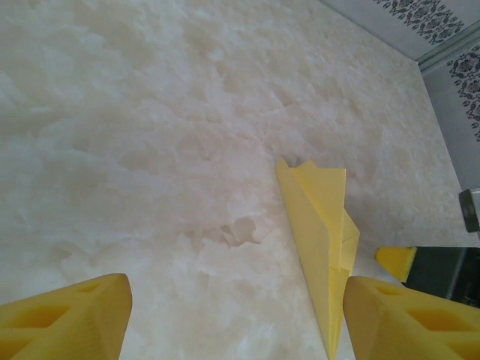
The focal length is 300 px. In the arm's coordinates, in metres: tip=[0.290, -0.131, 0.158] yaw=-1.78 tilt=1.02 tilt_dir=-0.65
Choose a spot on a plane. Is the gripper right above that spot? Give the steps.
Plane: at (319, 225)
Where the gripper would land: (115, 301)
Gap right in the picture ≈ 0.170 m
Gap up in the picture ≈ 0.074 m
Picture right, in the arm's axes = (cos(yaw), sin(yaw)) = (cos(-1.78), sin(-1.78)) = (-0.208, -0.978)
Picture up, in the arm's axes = (-sin(yaw), cos(yaw)) = (0.978, -0.208)
Move = gap right × picture right + gap up × picture up = 0.170 × (-0.208, -0.978) + 0.074 × (0.978, -0.208) = (0.037, -0.182) m
Goal = tip + move = (0.290, -0.131) + (0.037, -0.182) = (0.327, -0.313) m
Length of the move = √(0.037² + (-0.182)²) = 0.186 m
Lined up (within 0.02 m)? 0.186 ≥ 0.02, so no
